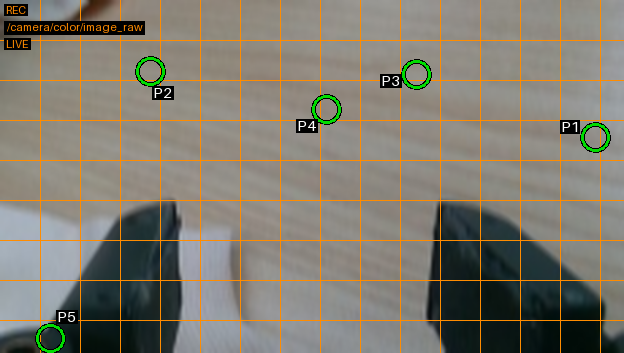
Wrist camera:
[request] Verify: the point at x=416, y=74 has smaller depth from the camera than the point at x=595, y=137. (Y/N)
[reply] N
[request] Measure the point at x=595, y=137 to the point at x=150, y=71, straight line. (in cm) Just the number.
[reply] 15.4
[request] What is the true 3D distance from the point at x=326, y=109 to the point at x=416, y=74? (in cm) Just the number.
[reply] 3.2
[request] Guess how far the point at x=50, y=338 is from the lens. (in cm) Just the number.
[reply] 6.6
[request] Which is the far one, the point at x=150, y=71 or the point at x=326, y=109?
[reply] point at x=150, y=71
